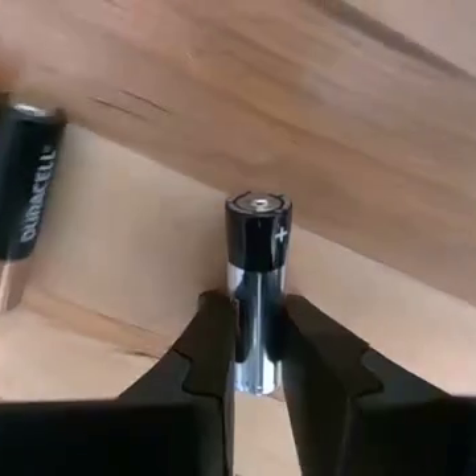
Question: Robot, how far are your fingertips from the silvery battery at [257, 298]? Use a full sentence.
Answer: Right now, the silvery battery at [257, 298] is 0.5 inches from the gripper tips.

